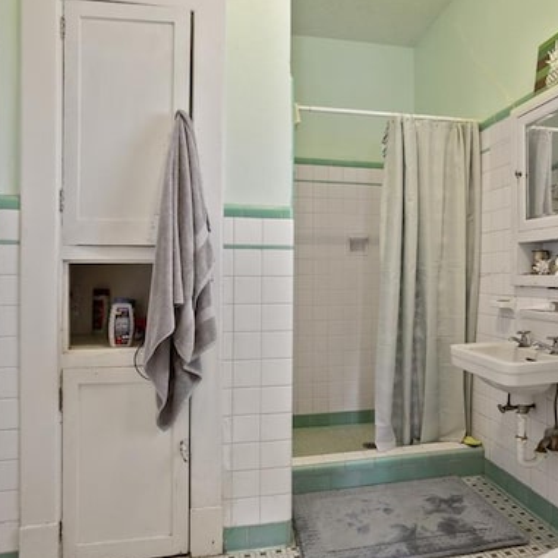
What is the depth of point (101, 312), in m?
1.852
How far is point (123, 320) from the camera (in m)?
1.628
